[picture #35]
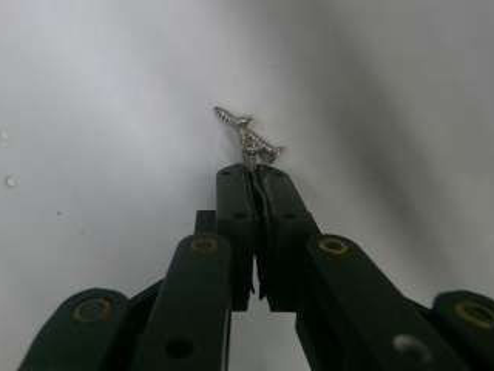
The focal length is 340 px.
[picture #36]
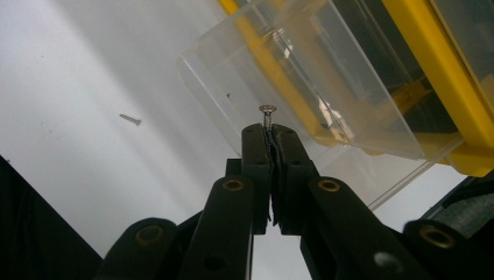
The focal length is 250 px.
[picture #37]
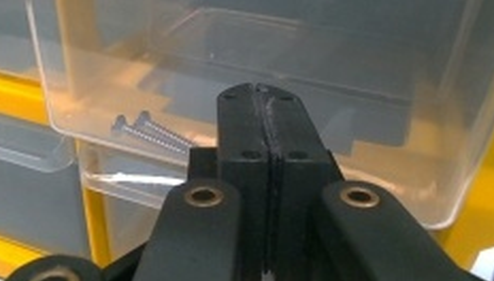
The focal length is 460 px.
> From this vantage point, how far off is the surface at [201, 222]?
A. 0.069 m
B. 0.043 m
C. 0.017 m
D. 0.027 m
A
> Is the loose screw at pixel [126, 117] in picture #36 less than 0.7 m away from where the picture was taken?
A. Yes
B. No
A
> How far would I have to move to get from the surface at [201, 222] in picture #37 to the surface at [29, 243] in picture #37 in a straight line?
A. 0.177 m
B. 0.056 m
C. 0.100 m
A
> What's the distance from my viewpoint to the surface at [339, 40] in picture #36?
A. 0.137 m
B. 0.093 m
A
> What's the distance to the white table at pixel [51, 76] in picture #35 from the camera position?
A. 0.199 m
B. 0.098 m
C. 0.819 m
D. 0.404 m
B
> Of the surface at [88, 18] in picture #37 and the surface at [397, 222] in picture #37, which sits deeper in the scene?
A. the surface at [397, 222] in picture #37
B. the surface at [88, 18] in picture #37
B
